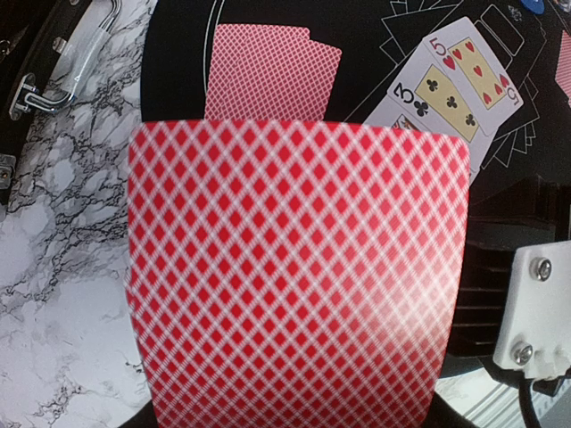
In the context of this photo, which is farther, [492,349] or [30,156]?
[30,156]

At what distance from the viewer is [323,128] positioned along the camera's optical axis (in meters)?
0.05

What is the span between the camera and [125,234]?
0.18 metres

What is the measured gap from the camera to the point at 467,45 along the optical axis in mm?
183

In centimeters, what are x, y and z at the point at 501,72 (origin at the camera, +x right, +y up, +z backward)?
(17.5, 12.2, -18.7)

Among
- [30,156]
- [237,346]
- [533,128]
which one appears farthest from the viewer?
[533,128]

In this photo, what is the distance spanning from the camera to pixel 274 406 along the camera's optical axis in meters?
0.05

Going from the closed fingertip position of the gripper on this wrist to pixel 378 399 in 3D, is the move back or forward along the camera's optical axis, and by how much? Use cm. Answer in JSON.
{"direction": "back", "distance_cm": 3.8}

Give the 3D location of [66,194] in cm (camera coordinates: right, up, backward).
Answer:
(-16.0, 1.8, -17.3)

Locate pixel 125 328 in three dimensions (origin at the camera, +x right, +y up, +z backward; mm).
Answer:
(-118, -77, -183)

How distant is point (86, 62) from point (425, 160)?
22.3cm

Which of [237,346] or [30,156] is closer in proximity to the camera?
[237,346]

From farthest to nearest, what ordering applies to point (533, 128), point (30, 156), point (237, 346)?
point (533, 128) > point (30, 156) > point (237, 346)

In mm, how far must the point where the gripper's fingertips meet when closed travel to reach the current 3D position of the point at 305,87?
161

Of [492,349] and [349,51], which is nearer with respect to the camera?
[492,349]

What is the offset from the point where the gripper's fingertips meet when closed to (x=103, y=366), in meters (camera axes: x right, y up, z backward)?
(-0.147, -0.061, -0.090)

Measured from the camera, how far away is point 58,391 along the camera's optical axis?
0.18 meters

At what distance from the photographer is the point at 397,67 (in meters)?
0.18

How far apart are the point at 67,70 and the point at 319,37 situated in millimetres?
189

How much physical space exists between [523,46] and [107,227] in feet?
1.23

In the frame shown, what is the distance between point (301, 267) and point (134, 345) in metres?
0.19

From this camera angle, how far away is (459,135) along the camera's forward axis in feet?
0.61

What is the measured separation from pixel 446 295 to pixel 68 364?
0.27 metres

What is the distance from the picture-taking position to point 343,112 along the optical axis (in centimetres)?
18.1

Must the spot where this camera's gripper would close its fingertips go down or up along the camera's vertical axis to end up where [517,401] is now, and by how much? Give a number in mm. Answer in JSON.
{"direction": "down", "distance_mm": 138}

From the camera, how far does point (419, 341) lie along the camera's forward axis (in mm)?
54

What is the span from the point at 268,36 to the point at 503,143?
192mm
